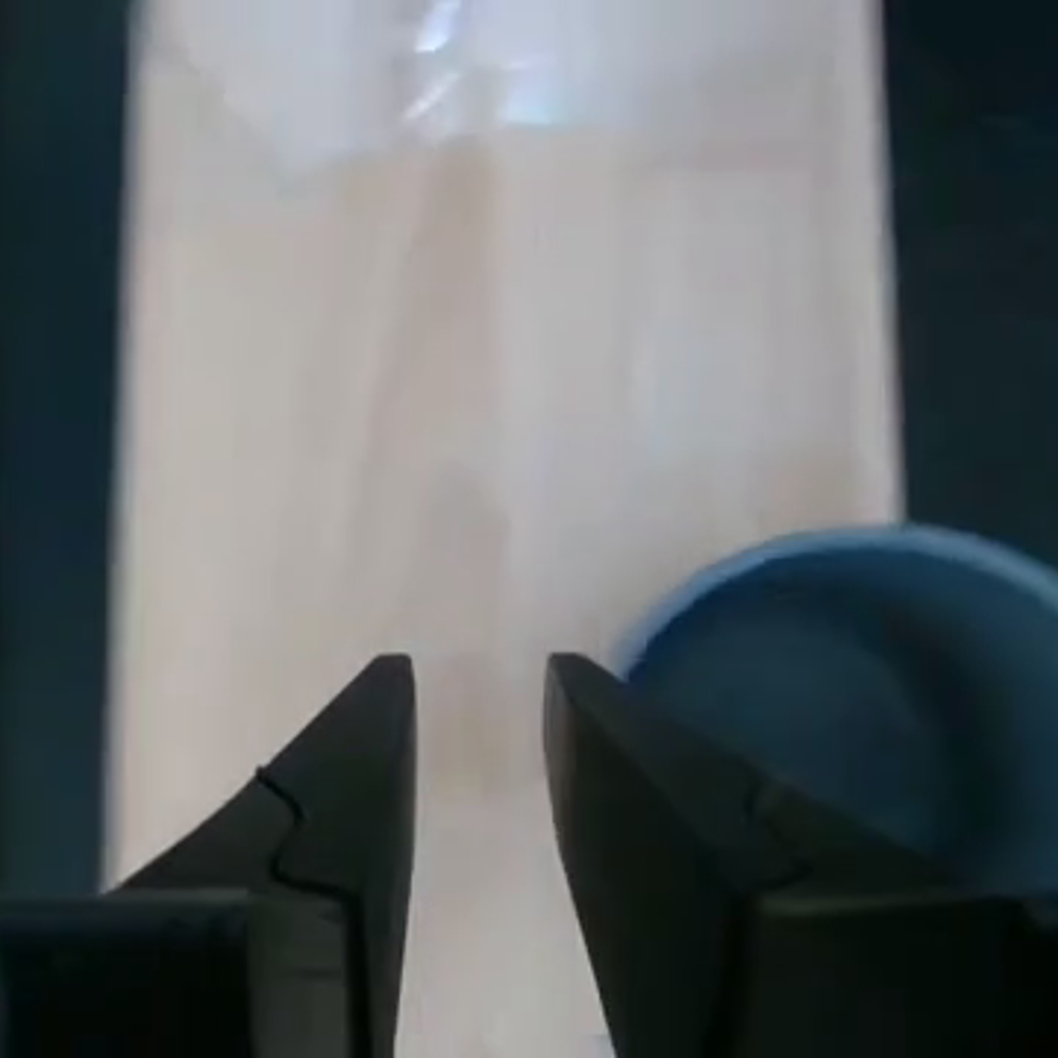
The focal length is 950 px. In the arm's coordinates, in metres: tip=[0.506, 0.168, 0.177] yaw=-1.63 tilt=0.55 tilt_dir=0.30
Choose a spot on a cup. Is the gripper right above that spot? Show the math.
Cup: pixel (868, 680)
Where the gripper would land: (552, 700)
Offset right in the picture: about 0.073 m
Offset up in the picture: about 0.004 m
Picture right, in the arm's axes = (cos(yaw), sin(yaw)) = (cos(-1.63), sin(-1.63)) = (-0.059, -0.998)
Picture up, in the arm's axes = (-sin(yaw), cos(yaw)) = (0.998, -0.059)
Move = offset right * picture right + offset up * picture up = 0.073 * (-0.059, -0.998) + 0.004 * (0.998, -0.059) = (0.000, -0.073) m
Goal = tip + move = (0.506, 0.168) + (0.000, -0.073) = (0.506, 0.095) m
Length of the move = sqrt(0.000^2 + (-0.073)^2) = 0.073 m
Lined up (within 0.02 m)? 0.073 >= 0.02, so no
